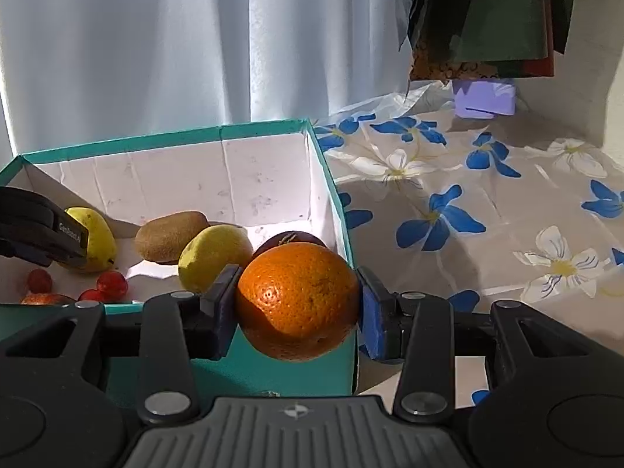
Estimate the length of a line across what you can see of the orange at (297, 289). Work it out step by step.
Actual size ≈ 3.4 cm
Opposite edges: (297, 242), (297, 360)
Apparent size = 360 - 242 = 118 px
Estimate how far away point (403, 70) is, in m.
0.658
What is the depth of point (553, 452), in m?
0.040
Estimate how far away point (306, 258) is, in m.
0.122
